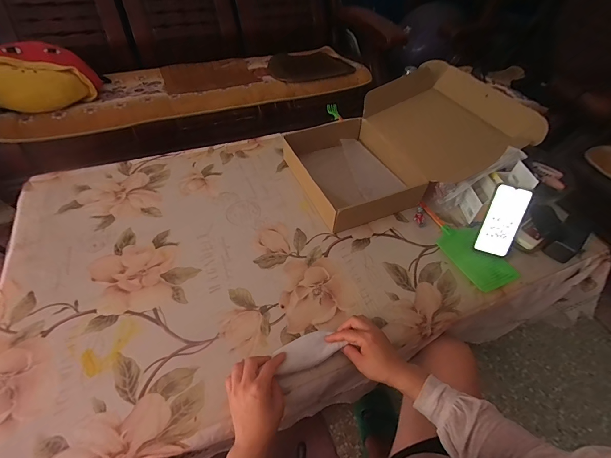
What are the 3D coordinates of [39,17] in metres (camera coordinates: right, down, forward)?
(-1.143, -0.908, 1.315)

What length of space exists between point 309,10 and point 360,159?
4.141 feet

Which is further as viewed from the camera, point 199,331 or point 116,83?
point 116,83

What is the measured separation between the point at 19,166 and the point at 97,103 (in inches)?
14.47

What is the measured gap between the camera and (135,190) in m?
0.798

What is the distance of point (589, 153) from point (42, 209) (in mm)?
1774

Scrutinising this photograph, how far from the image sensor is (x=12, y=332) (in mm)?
547

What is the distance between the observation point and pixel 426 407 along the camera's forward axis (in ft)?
1.507

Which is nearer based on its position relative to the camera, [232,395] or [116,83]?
[232,395]

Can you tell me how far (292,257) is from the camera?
2.256ft

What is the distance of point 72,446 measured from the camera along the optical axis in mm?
451

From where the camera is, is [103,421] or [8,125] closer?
[103,421]

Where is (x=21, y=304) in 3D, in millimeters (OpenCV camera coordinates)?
(-540, 145, 583)

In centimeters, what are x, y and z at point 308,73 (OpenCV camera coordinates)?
(1.4, -81.0, 159.8)

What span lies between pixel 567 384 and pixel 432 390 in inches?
34.50

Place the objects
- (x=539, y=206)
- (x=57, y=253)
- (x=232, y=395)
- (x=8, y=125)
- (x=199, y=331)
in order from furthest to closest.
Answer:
(x=8, y=125) → (x=539, y=206) → (x=57, y=253) → (x=199, y=331) → (x=232, y=395)

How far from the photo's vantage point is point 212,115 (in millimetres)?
1316

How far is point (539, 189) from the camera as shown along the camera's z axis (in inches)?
30.07

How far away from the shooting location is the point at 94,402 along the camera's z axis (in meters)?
0.488

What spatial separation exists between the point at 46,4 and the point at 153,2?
0.431 metres

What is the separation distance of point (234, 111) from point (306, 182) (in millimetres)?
733

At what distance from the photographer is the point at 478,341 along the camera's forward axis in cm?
84.0

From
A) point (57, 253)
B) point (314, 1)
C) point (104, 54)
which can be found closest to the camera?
point (57, 253)
